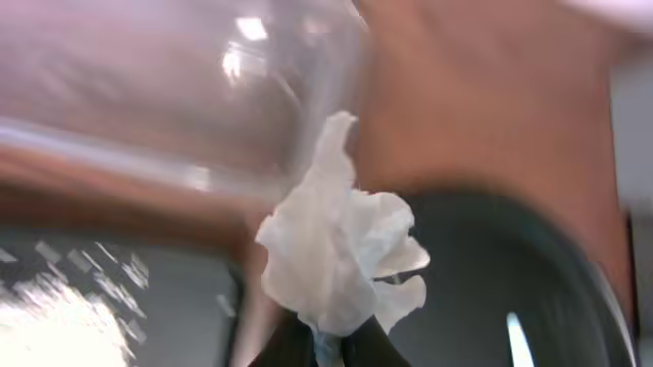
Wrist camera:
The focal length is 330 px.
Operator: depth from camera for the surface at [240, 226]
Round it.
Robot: About 26 centimeters.
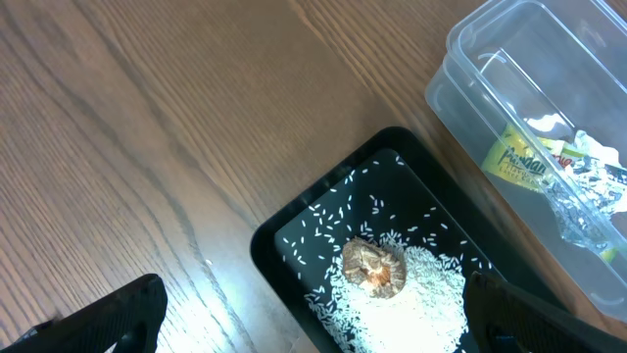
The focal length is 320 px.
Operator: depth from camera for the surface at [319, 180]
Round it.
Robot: About 32 centimeters.
